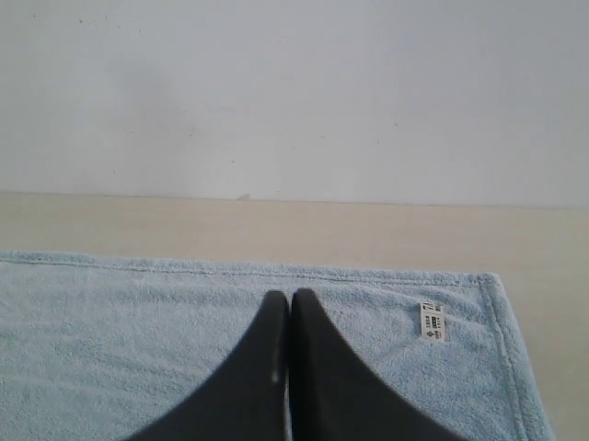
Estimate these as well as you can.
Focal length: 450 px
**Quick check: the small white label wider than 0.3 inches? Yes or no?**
Yes.

